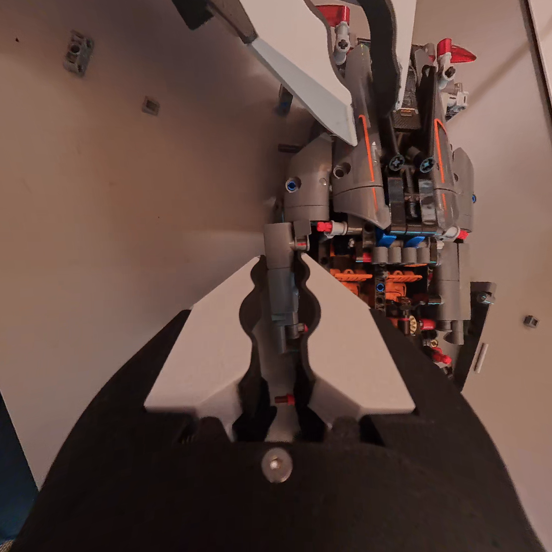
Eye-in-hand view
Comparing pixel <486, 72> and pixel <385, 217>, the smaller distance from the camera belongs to pixel <385, 217>.
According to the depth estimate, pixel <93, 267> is 0.17 m from the camera.
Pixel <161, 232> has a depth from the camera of 0.17 m.
